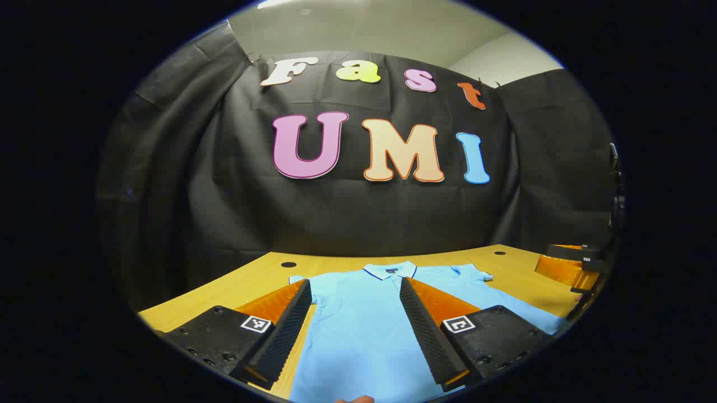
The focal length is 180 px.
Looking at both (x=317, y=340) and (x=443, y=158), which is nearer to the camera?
(x=317, y=340)

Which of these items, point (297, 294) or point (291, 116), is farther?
point (291, 116)

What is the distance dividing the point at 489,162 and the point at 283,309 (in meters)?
0.947

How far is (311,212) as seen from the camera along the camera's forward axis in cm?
65.9

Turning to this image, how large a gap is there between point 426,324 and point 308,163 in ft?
2.220

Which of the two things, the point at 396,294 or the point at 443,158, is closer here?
the point at 396,294

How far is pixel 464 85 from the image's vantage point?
67.1 centimetres

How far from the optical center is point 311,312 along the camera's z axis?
10.92 inches

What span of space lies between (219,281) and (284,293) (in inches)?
16.66

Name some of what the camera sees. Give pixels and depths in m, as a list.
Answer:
- light blue polo shirt [358, 330]: 0.226 m
- desk [263, 277]: 0.429 m

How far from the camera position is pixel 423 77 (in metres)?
0.666

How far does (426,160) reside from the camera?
664 millimetres

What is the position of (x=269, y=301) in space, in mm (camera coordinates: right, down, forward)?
(-58, 71, 91)

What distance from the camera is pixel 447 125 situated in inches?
26.27

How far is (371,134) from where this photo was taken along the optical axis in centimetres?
66.0

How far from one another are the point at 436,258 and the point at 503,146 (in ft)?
2.486

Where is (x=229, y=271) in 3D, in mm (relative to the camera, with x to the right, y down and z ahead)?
(-601, 346, 629)

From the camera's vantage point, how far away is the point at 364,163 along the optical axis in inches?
26.00
